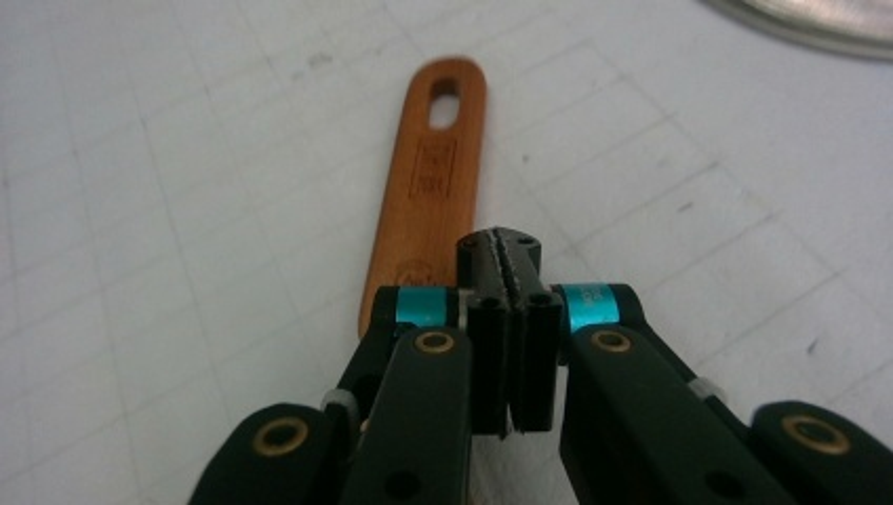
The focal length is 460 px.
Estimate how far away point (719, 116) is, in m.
0.132
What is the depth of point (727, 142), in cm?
12.8
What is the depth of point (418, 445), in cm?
4.8
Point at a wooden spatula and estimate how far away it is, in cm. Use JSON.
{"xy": [426, 217], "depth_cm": 11.7}
